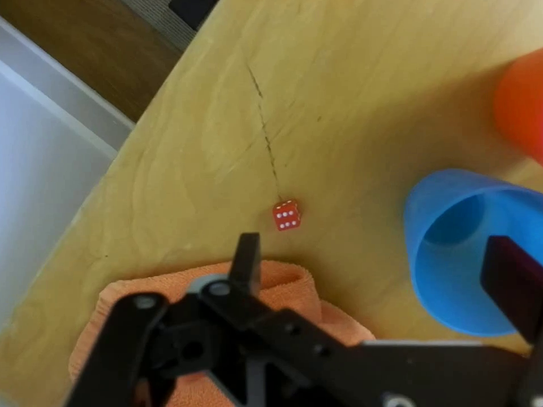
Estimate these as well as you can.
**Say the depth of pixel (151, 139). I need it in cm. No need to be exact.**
28 centimeters.

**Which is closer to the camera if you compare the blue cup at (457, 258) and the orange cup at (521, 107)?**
The orange cup.

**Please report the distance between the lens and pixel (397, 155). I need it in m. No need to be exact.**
0.26 meters.

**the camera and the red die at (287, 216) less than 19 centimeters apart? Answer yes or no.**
No.

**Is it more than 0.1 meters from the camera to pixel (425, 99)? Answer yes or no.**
Yes.

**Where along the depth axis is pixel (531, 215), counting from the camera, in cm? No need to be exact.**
22 centimeters.

